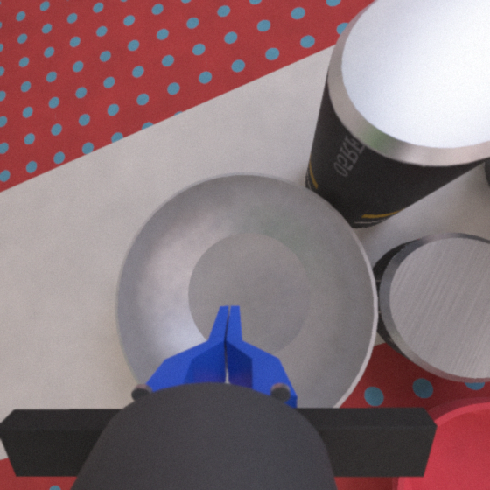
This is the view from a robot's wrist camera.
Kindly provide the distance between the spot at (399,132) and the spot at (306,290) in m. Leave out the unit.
0.12

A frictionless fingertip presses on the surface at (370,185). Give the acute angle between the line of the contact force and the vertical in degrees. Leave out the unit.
90

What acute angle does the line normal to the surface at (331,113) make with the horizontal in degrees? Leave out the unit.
0

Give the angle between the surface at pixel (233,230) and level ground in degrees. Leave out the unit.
37

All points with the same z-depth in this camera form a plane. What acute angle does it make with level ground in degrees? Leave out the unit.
12

